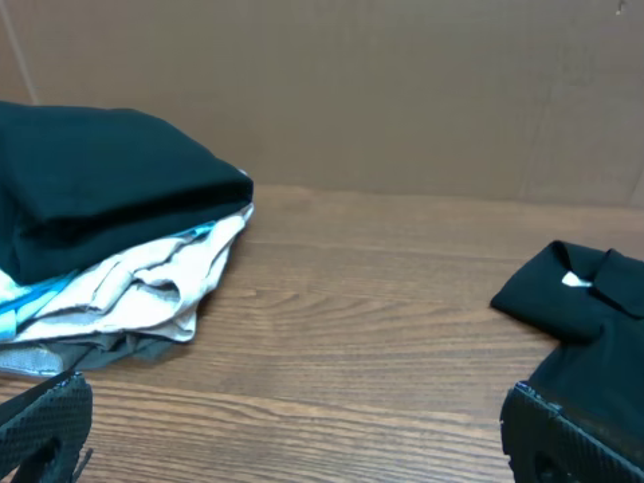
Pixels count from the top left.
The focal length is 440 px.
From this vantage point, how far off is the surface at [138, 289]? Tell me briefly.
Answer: The depth is 31.2 cm.
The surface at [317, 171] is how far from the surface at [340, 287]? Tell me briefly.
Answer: Around 23.4 cm, point to point.
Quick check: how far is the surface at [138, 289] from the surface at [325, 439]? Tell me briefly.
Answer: They're about 16.8 cm apart.
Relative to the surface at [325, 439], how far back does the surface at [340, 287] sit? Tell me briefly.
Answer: Depth difference is 14.2 cm.
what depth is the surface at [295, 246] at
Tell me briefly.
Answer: Approximately 47.6 cm.
